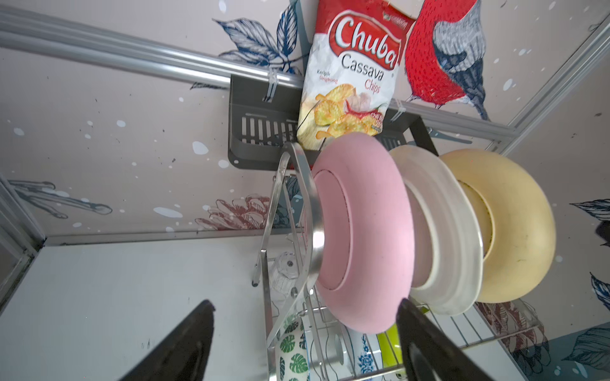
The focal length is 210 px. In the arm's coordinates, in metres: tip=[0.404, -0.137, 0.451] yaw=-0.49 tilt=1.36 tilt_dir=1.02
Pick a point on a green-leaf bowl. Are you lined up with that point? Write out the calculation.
Green-leaf bowl: at (292, 352)
Spot straight below the gripper: below the picture
Gap right in the picture ≈ 0.066 m
Gap up in the picture ≈ 0.063 m
Picture right, in the arm's axes = (cos(yaw), sin(yaw)) = (cos(-0.49), sin(-0.49)) = (0.882, -0.471)
Picture up, in the arm's axes = (-sin(yaw), cos(yaw)) = (0.471, 0.882)
Move = gap right × picture right + gap up × picture up = 0.066 × (0.882, -0.471) + 0.063 × (0.471, 0.882) = (0.088, 0.024) m
New position = tip + move = (0.404, -0.137) + (0.088, 0.024) = (0.492, -0.113) m
Distance to move = √(0.088² + 0.024²) = 0.091 m
Lined up (within 0.02 m)? 0.091 ≥ 0.02, so no
